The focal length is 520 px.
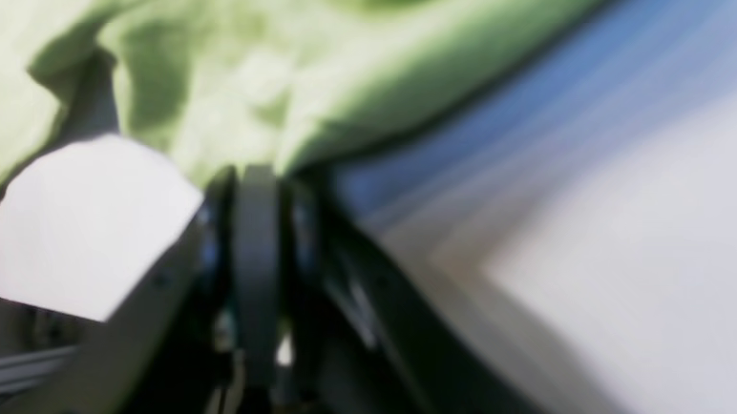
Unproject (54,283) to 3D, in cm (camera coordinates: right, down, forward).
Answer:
(-20.7, 5.0, 31.6)

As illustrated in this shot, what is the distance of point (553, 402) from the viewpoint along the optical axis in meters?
0.101

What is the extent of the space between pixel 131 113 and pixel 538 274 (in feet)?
0.469

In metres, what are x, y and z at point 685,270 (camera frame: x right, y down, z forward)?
(0.047, 0.010, 0.088)

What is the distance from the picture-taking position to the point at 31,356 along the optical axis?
0.932 meters

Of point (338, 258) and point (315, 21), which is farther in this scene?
point (315, 21)

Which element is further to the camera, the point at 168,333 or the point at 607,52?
the point at 607,52

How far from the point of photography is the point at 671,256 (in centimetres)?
8.9

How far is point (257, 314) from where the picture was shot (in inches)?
3.56

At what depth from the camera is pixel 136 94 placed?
0.175 meters

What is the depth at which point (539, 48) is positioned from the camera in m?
0.101

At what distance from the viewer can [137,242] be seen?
219mm

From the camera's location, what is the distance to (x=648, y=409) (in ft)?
0.299

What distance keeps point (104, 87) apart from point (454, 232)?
0.197 metres

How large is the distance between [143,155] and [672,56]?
0.186 m

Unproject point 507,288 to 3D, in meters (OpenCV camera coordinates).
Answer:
(0.026, 0.016, 0.107)

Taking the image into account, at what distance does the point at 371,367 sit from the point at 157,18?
0.498ft

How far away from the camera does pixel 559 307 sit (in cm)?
10.1

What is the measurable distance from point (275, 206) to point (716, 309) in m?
0.072

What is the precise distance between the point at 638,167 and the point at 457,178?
32mm

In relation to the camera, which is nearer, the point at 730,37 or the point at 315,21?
the point at 730,37
